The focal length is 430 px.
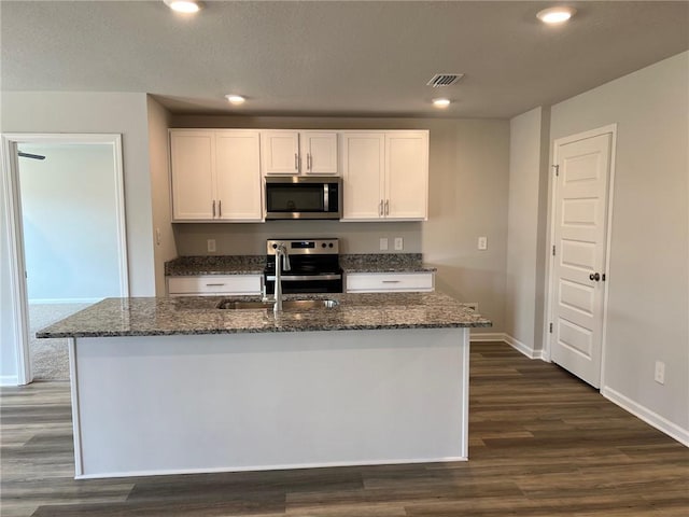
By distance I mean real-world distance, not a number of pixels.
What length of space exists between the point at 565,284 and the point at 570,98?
1.61 metres

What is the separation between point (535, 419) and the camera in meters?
2.97

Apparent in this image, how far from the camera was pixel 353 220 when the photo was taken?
431 centimetres

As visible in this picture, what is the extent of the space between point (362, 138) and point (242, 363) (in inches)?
105

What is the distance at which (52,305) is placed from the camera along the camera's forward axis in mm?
6680

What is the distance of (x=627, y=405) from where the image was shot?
312cm

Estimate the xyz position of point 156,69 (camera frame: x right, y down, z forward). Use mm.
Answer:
(-1254, -1262, 2873)

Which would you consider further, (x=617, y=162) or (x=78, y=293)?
(x=78, y=293)

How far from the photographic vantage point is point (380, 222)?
15.1 feet

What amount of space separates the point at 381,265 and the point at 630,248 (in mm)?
2254

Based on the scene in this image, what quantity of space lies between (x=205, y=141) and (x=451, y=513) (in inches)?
141

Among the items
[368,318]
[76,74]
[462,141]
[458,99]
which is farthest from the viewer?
[462,141]

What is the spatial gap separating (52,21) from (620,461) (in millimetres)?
3858

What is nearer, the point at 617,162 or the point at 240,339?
the point at 240,339

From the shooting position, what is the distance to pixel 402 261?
464cm

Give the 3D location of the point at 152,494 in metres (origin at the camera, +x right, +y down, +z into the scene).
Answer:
(-0.97, 1.19, 2.16)

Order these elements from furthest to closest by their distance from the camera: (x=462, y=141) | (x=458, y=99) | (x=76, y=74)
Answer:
(x=462, y=141) → (x=458, y=99) → (x=76, y=74)

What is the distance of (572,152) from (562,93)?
1.63 feet

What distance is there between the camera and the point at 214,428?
7.57ft

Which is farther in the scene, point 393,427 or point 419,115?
point 419,115

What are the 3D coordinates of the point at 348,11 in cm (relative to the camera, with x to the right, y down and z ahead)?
(2, -117, 204)

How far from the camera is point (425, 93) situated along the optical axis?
3.51 meters

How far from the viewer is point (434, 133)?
15.0 feet
